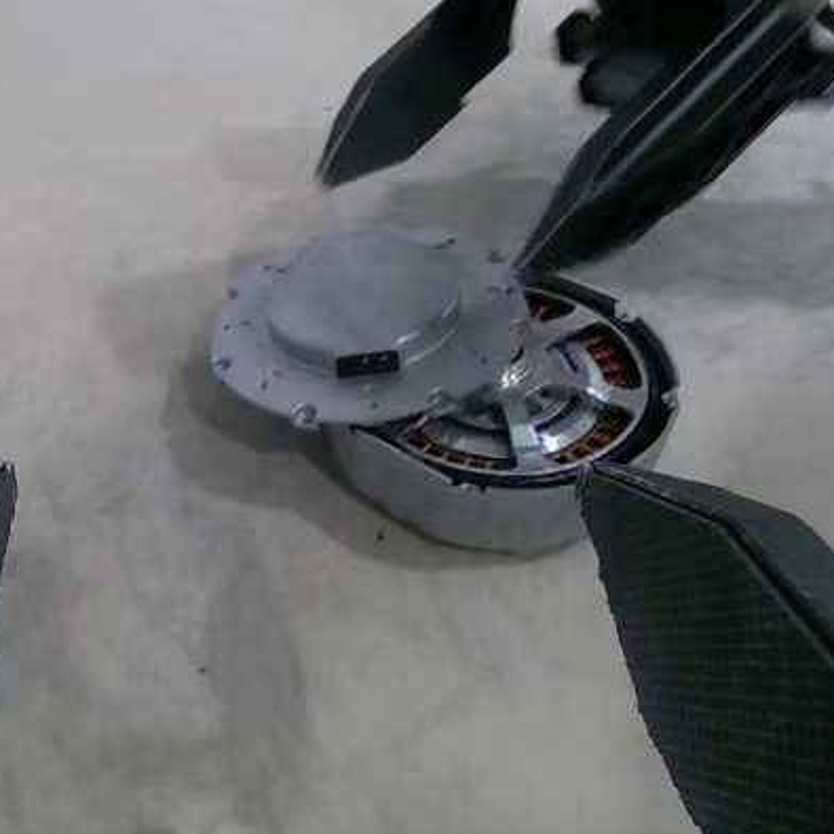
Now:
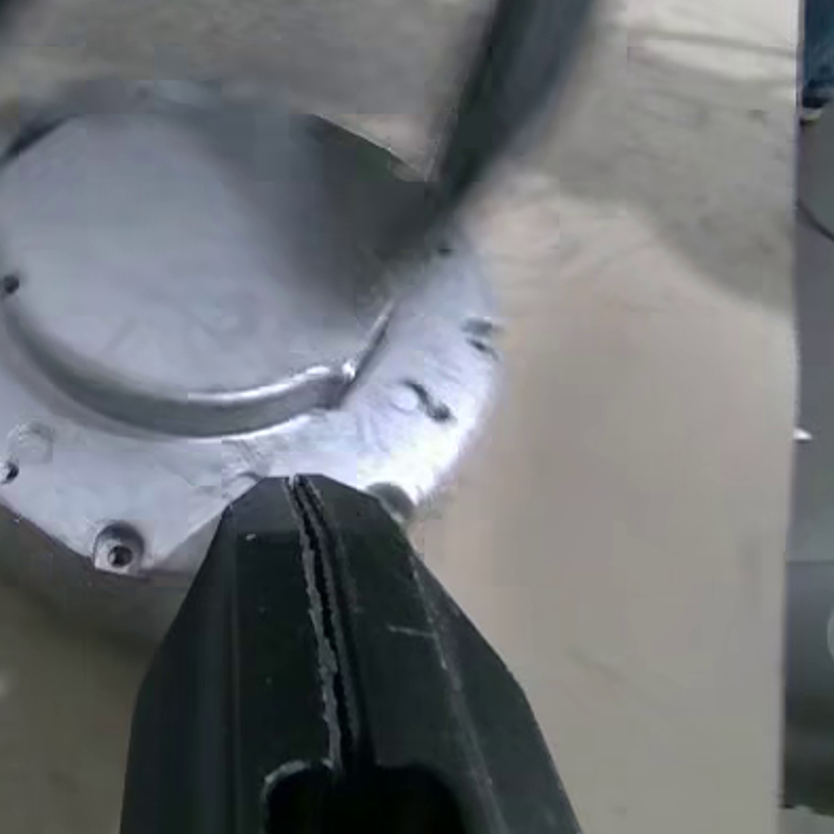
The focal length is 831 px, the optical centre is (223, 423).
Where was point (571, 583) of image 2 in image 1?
[832, 534]
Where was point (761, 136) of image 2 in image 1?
out of view
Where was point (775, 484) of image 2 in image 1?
out of view
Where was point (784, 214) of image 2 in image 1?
out of view
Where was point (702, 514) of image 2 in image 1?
out of view
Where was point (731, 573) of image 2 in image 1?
out of view
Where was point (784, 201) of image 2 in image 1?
out of view
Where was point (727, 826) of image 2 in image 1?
out of view
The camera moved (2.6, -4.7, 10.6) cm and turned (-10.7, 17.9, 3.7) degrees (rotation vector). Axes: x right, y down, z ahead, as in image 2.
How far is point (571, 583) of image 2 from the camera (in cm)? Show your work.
Match in image 1: (832, 534)
Lens distortion: too large to triangulate
Depth: about 13.2 cm
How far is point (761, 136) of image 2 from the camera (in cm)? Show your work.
Match in image 1: out of view, so can't triangulate
Depth: about 21.5 cm
